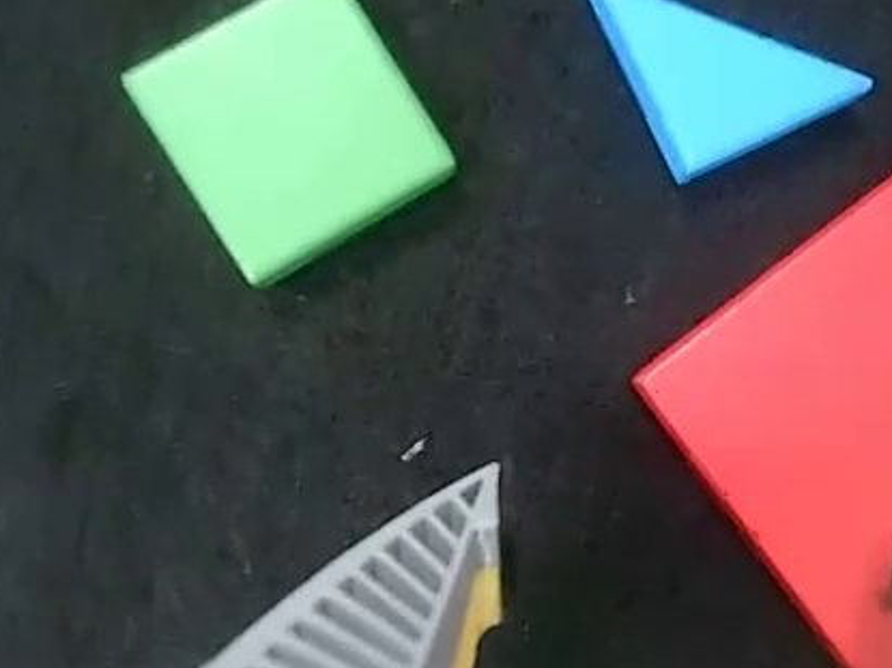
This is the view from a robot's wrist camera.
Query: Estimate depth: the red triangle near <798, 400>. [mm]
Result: It's 150 mm away.
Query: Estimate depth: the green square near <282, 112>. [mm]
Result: It's 143 mm away.
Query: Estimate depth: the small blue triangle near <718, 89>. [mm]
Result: It's 152 mm away.
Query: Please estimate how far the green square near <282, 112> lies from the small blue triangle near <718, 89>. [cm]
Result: Approximately 6.6 cm.
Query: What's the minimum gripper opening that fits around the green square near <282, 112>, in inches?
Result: That'd be about 1.4 in.
